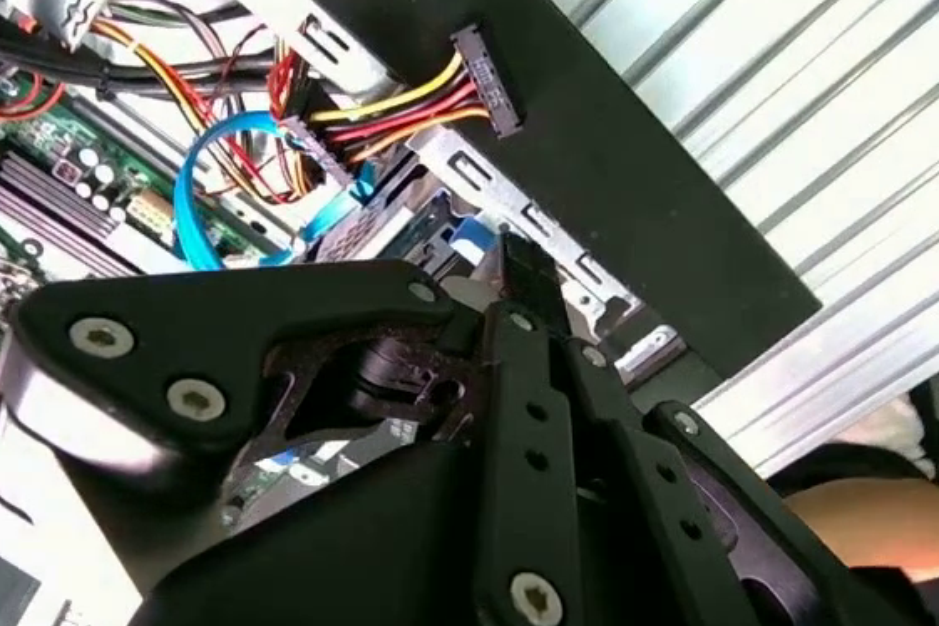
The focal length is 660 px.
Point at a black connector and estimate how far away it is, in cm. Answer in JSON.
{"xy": [471, 47], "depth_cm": 13.8}
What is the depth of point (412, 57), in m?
0.153
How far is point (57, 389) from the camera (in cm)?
6.6
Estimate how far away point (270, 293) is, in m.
0.094
